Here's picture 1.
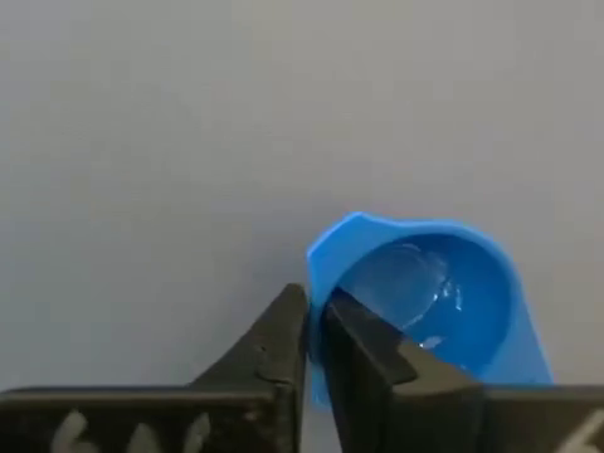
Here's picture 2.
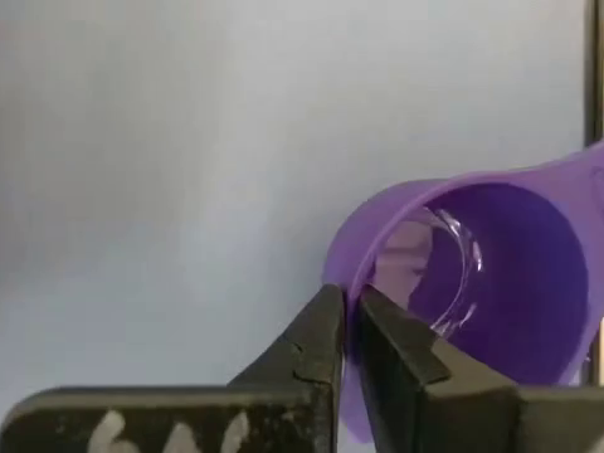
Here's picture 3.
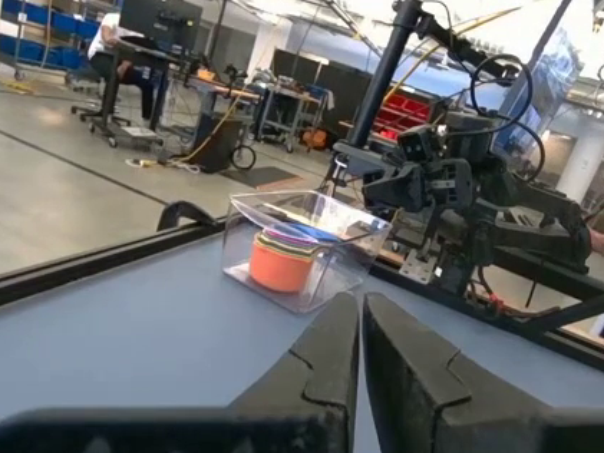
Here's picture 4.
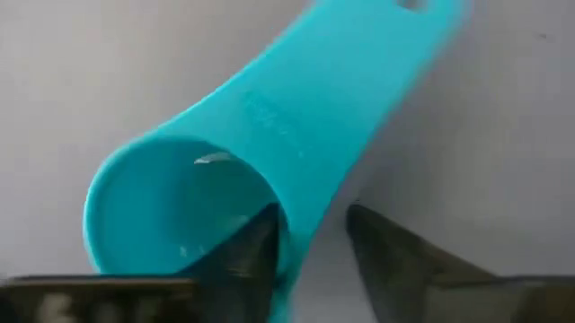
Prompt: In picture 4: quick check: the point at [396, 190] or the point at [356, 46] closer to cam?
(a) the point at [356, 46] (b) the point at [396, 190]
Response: (a)

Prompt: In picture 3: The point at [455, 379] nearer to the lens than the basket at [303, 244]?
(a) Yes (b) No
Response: (a)

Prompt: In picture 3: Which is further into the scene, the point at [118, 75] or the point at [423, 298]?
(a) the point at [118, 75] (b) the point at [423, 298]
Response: (a)

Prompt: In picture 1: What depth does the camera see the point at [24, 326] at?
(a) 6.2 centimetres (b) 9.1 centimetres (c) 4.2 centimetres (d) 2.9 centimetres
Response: (b)

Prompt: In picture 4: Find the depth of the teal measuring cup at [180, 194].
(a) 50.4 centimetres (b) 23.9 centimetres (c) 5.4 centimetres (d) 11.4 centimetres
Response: (d)

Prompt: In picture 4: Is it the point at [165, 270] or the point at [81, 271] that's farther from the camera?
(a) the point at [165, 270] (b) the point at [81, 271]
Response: (b)

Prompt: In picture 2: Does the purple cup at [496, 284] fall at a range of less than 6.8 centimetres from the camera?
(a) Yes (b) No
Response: (b)

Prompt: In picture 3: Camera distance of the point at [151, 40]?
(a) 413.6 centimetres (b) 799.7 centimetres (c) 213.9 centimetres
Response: (a)

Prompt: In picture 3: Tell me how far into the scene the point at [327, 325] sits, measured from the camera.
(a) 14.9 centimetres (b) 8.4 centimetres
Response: (b)

